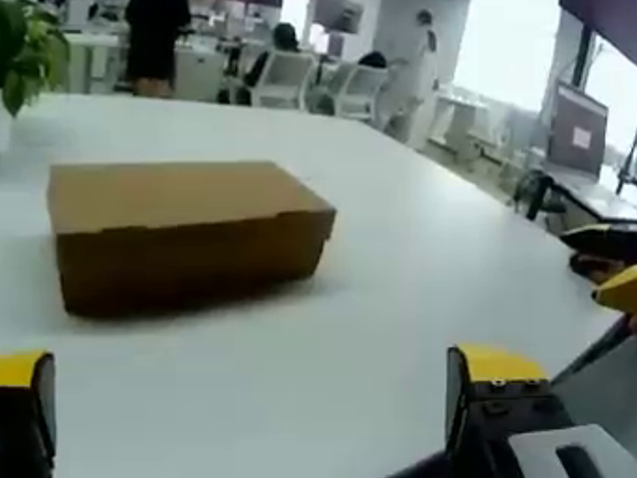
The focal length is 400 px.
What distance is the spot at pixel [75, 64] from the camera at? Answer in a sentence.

The estimated depth of the spot at pixel [75, 64] from the camera is 2523mm.

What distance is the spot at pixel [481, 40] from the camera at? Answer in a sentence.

The estimated depth of the spot at pixel [481, 40] from the camera is 4868mm.

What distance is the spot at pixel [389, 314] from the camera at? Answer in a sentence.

The estimated depth of the spot at pixel [389, 314] from the camera is 453mm.

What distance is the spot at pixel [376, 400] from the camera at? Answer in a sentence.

The estimated depth of the spot at pixel [376, 400] from the camera is 336mm.

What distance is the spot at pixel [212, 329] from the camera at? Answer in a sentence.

The estimated depth of the spot at pixel [212, 329] from the camera is 363mm.

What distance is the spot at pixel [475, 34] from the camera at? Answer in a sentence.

The estimated depth of the spot at pixel [475, 34] from the camera is 4919mm.

